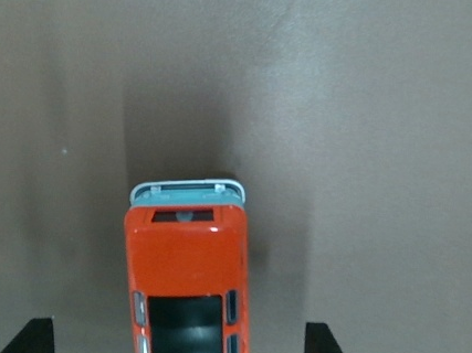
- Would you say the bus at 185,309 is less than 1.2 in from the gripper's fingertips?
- yep
